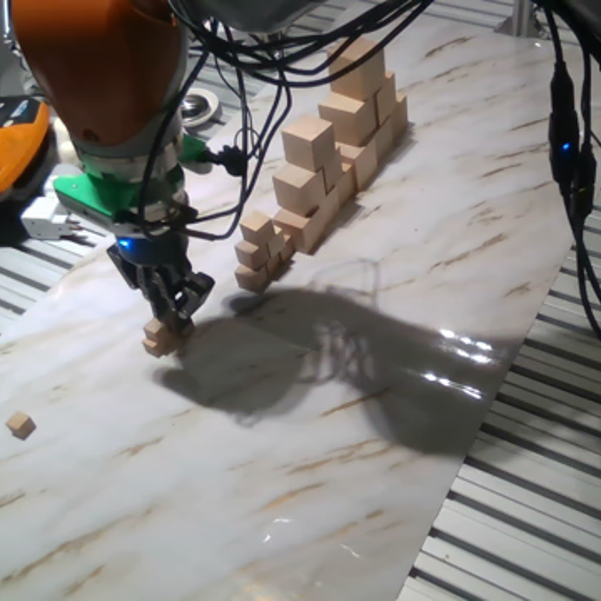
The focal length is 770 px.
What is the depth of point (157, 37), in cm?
64.4
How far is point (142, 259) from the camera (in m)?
0.821
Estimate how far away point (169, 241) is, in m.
0.817
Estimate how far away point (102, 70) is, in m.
0.624
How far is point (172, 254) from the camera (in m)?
0.832
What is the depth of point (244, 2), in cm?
55.1
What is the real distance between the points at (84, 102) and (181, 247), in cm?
22.1
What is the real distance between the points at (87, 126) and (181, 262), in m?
0.210
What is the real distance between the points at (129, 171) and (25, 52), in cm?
13.4
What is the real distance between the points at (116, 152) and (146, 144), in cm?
2.8
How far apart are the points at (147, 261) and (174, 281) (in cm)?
4.9
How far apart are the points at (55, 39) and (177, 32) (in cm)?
10.5
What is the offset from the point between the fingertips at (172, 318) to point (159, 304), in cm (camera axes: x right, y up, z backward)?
-1.5, 1.6, 0.3
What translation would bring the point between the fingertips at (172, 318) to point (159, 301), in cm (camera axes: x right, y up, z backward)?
-1.5, 2.1, 0.6
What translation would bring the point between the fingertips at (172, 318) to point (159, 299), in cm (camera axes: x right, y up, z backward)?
-1.4, 2.3, 0.7
